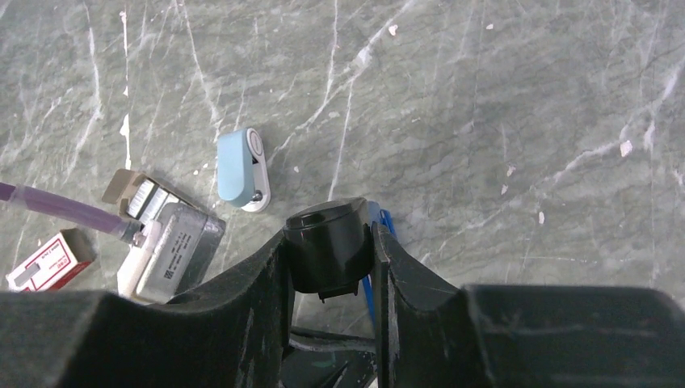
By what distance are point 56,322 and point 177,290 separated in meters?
0.13

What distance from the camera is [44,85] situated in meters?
0.36

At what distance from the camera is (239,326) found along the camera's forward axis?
0.231 ft

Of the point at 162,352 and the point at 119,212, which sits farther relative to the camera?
the point at 119,212

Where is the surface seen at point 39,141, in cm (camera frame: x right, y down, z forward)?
(-31.2, -5.1, 34.9)

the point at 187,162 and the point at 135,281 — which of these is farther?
the point at 187,162

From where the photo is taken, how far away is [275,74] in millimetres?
307

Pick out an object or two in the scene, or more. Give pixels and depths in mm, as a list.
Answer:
- red-and-white box [49,260]: 306 mm

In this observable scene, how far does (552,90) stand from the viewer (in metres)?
0.26

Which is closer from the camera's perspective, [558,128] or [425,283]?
[425,283]

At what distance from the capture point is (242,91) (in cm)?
31.1

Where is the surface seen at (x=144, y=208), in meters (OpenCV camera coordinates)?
(-0.180, 0.014, 0.306)

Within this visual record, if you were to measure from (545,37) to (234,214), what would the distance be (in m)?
0.28

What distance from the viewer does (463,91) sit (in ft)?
0.89

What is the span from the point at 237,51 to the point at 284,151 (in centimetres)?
10.8

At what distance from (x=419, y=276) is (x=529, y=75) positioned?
0.24 metres

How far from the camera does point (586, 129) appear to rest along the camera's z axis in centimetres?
25.1

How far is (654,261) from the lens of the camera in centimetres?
23.0
